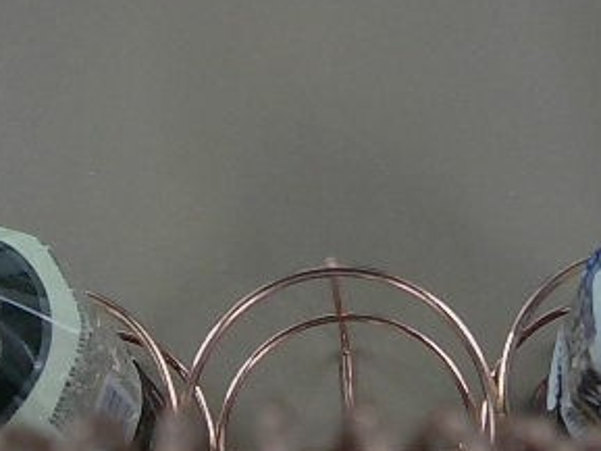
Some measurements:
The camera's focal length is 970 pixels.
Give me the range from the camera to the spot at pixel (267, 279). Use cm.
39.5 centimeters
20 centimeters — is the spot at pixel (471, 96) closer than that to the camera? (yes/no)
no
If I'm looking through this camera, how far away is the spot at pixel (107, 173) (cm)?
41.6 centimeters
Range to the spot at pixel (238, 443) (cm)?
37.4 centimeters
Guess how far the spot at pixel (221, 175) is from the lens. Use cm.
41.2 centimeters
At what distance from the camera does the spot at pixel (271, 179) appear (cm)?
41.0 centimeters
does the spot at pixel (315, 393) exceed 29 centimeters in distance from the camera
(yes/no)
yes
